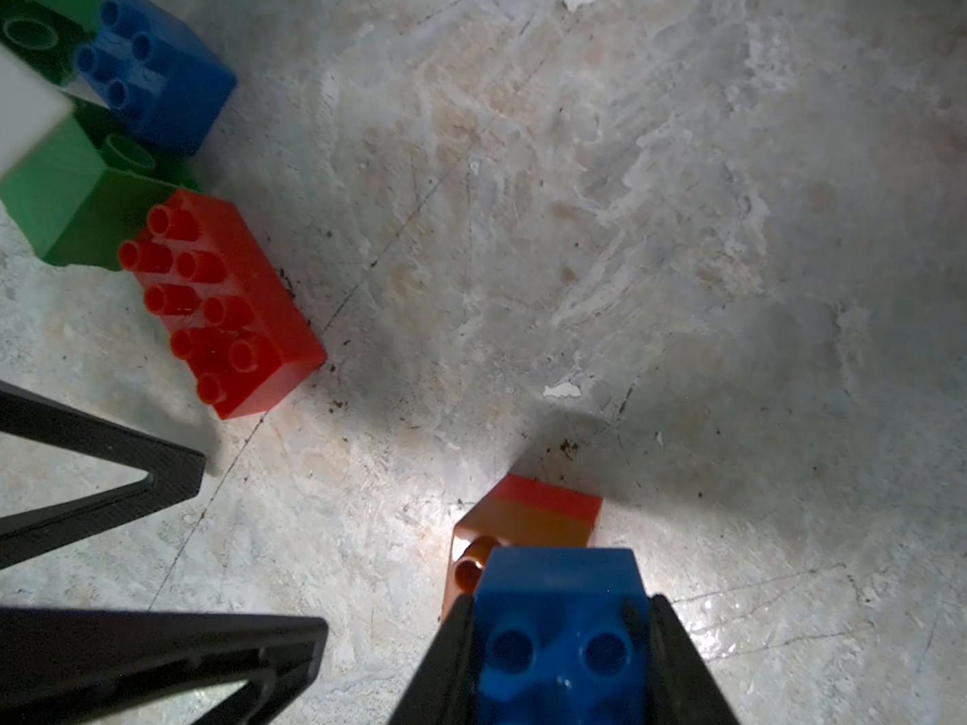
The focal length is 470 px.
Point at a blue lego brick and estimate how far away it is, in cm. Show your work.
Position in the image: (150, 66)
Endpoints: (122, 121), (182, 22)
Span in pixels = √((182 - 122)² + (121 - 22)²) = 116 px
Real span ≈ 3.7 cm
Distance = focal length × real span / span in pixels = 470 × 3.7 / 116 = 15.0 cm
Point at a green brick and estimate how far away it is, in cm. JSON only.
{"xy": [81, 193], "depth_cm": 13.9}
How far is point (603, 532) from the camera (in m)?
0.145
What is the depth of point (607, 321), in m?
0.142
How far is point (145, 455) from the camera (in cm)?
15.5
